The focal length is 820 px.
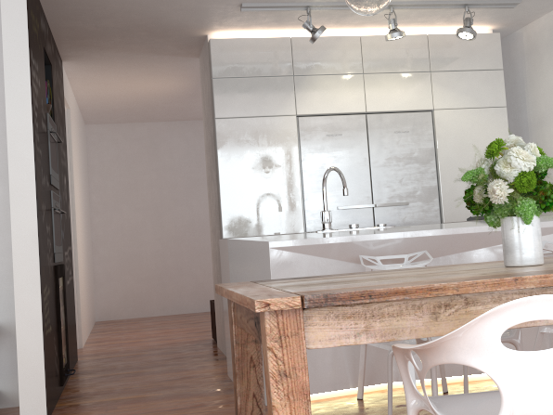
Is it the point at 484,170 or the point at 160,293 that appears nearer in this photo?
the point at 484,170

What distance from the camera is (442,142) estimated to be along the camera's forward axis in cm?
656

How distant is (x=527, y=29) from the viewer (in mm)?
6752

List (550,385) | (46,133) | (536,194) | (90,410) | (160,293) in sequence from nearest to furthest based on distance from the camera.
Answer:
(550,385), (536,194), (90,410), (46,133), (160,293)

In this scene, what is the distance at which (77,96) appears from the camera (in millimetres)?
8609

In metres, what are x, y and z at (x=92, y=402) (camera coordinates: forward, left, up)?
(4.93, 1.08, -1.15)

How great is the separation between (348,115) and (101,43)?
6.63 feet

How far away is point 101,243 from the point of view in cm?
1057

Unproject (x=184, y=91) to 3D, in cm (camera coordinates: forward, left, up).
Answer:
(874, 98, 123)

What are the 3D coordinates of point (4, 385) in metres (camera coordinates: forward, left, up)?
(4.98, 1.61, -1.06)

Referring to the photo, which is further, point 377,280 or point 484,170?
point 484,170

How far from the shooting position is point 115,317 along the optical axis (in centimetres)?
1056

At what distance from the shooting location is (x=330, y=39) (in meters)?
6.44

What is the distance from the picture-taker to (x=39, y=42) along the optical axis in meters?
5.10

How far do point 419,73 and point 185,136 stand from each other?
487 centimetres

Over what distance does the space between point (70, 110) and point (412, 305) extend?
20.5ft

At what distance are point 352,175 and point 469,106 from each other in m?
1.15

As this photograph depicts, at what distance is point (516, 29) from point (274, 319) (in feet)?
17.9

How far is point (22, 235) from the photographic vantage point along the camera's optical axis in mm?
4516

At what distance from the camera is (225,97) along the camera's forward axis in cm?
627

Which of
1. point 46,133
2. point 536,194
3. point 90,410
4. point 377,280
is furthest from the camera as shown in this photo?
point 46,133

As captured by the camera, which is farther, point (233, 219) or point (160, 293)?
point (160, 293)

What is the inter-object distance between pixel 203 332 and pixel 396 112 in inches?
123
